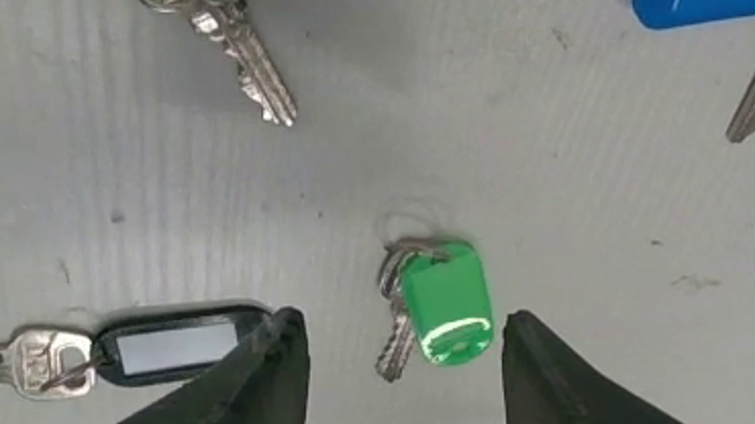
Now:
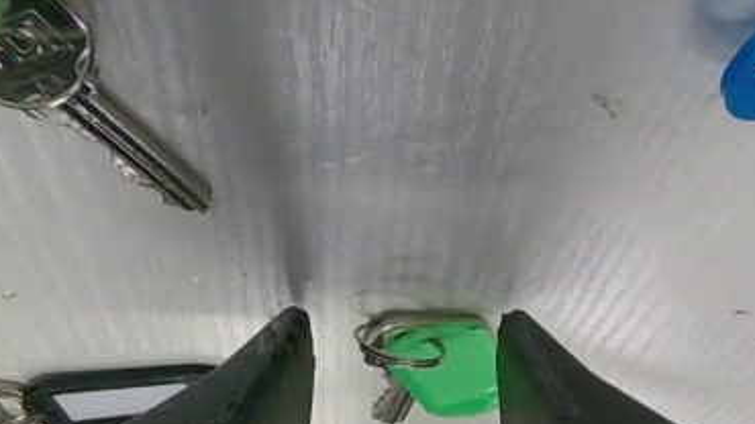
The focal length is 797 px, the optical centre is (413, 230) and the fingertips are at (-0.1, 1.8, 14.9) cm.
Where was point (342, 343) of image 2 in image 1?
[363, 278]
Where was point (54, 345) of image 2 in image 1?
[132, 280]
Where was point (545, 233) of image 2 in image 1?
[520, 157]
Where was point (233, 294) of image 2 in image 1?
[289, 218]
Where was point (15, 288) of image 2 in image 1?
[123, 210]
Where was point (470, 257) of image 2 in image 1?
[469, 180]
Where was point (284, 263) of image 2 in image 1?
[333, 185]
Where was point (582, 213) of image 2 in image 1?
[544, 138]
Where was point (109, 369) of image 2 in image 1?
[170, 312]
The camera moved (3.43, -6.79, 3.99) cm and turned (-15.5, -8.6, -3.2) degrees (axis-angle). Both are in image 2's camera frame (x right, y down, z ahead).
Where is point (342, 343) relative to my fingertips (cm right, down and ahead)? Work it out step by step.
Match in image 1: (363, 278)
Lens distortion: small
With the camera's turn undone = (363, 278) rotated by (15.5, 8.6, 3.2) degrees = (487, 60)
Disparity in y = 60 - 343 = -283 px
Pixels from centre = 60 - 230 = -170 px
Depth = (focal length * move down - pixels from centre * move ahead) / disparity = (797 * (-6.79) - (-170) * 3.99) / (-283) = (-5411.63 - (-678.3)) / (-283) = -4733.33 / (-283) = 16.7 cm
Right of the camera = (x - centre x) * depth / focal length = (342 - 413) * 16.7 / 797 = -1.5 cm
Down from the camera = (y - centre y) * depth / focal length = (343 - 230) * 16.7 / 797 = 2.4 cm
From the fingertips = (right, down, depth) - fingertips = (-1.5, 2.4, 16.7) - (-0.1, 1.8, 14.9) = (-1.4, 0.6, 1.8) cm
Between the fingers? maybe
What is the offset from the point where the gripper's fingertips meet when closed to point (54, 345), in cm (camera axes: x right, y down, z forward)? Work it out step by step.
Match in image 1: (132, 280)
Lens distortion: small
With the camera's turn undone = (132, 280) rotated by (15.5, 8.6, 3.2) degrees = (260, 52)
Disparity in y = 52 - 345 = -293 px
Pixels from centre = 52 - 230 = -178 px
Depth = (focal length * move down - pixels from centre * move ahead) / disparity = (797 * (-6.79) - (-178) * 3.99) / (-293) = (-5411.63 - (-710.22)) / (-293) = -4701.41 / (-293) = 16.0 cm
Right of the camera = (x - centre x) * depth / focal length = (54 - 413) * 16.0 / 797 = -7.2 cm
Down from the camera = (y - centre y) * depth / focal length = (345 - 230) * 16.0 / 797 = 2.3 cm
From the fingertips = (right, down, depth) - fingertips = (-7.2, 2.3, 16.0) - (-0.1, 1.8, 14.9) = (-7.1, 0.5, 1.1) cm
Between the fingers? no
